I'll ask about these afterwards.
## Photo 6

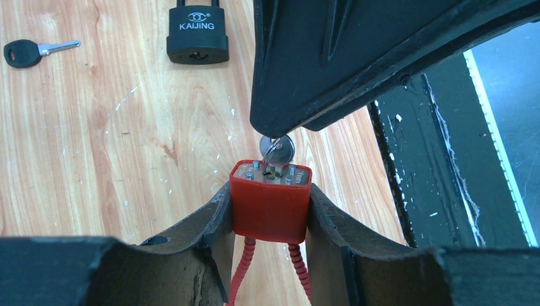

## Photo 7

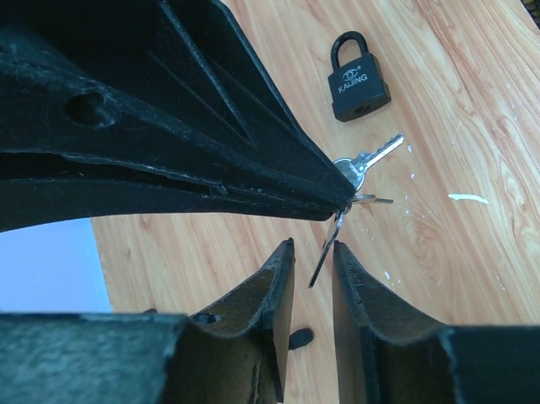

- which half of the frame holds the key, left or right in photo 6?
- Left
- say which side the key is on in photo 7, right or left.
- Right
